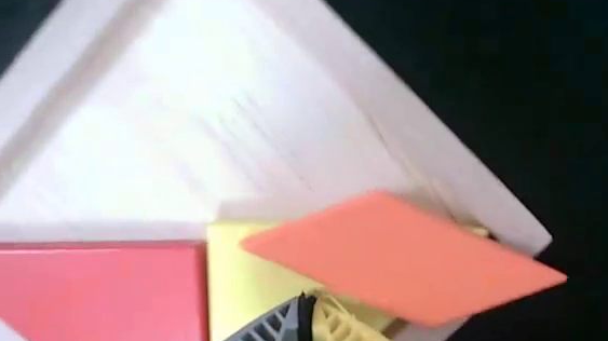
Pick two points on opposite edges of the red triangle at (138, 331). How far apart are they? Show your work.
Physical size ≈ 5.0 cm
Edge pixels: (20, 334), (208, 330)
Apparent size = sqrt((208 - 20)^2 + (334 - 330)^2) = 188 px
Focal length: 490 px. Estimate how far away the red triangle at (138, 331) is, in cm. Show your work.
Depth = focal length * physical size / apparent size = 490 * 5.0 / 188 = 13.0 cm
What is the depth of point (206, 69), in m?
0.120
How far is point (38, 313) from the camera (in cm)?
12.8
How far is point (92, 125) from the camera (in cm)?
12.2
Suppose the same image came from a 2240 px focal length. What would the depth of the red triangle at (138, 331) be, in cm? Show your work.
Depth = focal length * physical size / apparent size = 2240 * 5.0 / 188 = 59.6 cm
